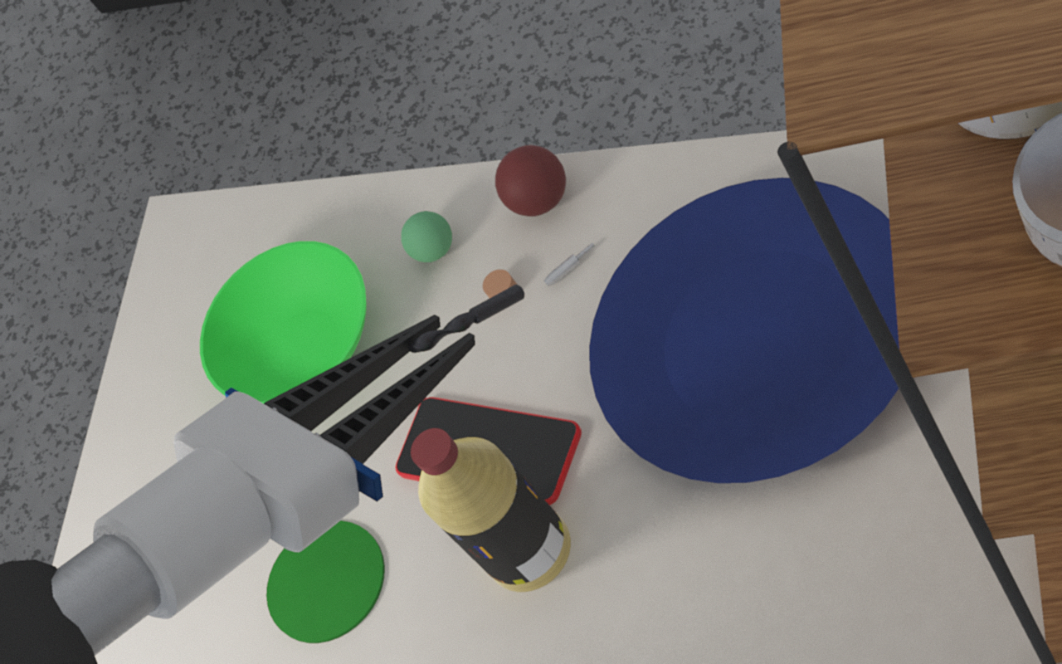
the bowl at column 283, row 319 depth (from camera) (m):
1.8
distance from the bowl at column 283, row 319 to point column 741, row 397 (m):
0.4
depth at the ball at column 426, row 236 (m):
1.7
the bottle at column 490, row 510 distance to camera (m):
1.5
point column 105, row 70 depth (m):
3.2
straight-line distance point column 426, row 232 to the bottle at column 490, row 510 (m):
0.3
